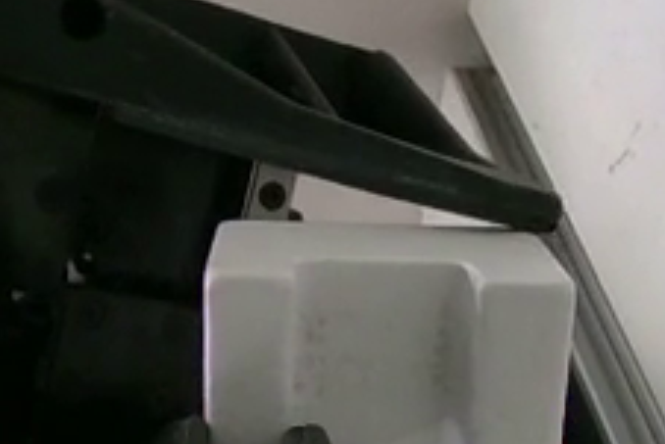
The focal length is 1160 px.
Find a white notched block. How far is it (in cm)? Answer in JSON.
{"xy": [416, 342], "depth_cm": 14.3}
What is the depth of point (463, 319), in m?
0.142
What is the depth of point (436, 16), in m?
0.783
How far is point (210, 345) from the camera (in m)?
0.141
